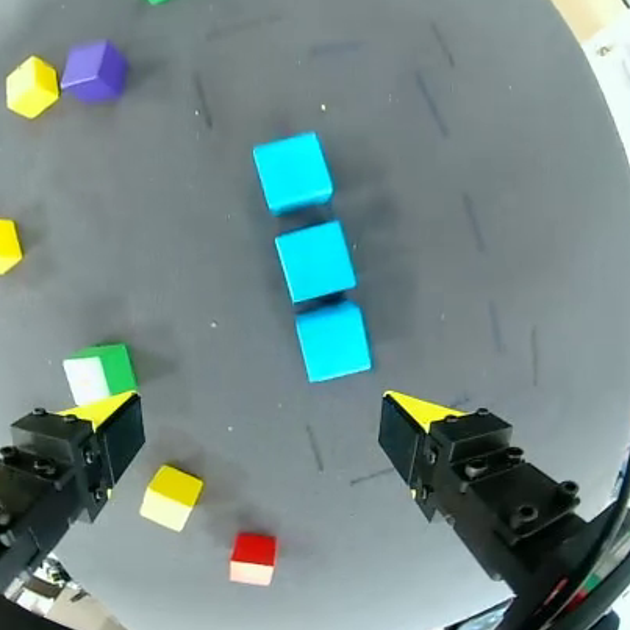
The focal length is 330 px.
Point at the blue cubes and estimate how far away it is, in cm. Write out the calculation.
Location: (313, 260)
Endpoints: (307, 228), (325, 296)
Span in pixels = √((325 - 307)² + (296 - 228)²) = 70 px
Actual span ≈ 3.1 cm
Distance from the camera = focal length · actual span / span in pixels = 330 · 3.1 / 70 = 14.6 cm
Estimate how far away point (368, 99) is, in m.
0.164
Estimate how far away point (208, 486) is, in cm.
19.1
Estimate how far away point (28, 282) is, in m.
0.189
